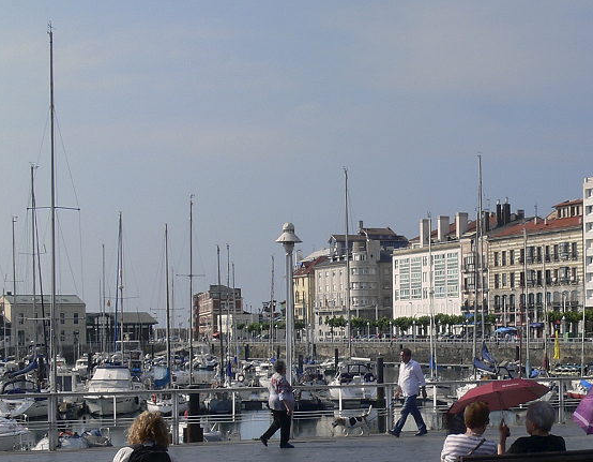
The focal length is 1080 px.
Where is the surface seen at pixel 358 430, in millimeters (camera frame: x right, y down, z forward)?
(2266, 7340, 39527)

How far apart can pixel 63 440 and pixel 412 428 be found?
11372 millimetres

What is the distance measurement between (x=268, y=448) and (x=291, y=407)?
0.94m

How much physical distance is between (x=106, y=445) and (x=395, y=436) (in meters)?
14.4

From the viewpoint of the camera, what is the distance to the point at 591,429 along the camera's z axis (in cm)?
1007

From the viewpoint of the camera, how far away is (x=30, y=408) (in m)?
53.7

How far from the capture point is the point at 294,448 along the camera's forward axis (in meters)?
20.3

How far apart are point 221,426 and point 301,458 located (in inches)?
1164

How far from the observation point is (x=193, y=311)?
259ft

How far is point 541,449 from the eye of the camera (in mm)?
9641

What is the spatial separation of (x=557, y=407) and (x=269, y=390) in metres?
8.41

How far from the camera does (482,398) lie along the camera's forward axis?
11149 mm

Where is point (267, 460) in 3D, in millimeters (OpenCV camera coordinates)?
(-498, 3891, 18289)

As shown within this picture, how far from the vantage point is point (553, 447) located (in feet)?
31.8

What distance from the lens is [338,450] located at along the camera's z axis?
773 inches

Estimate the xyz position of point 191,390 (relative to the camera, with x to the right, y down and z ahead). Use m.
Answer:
(-2.09, 3.18, 21.61)

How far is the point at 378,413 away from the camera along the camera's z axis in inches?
948

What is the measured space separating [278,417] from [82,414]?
3472 cm
